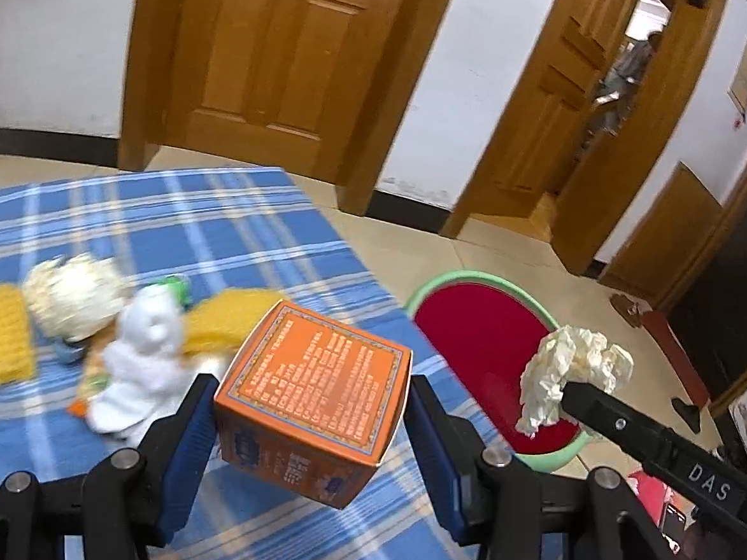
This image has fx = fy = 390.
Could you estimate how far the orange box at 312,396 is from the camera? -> I'd say 100 mm.
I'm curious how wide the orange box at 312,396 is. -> The orange box at 312,396: about 47 mm.
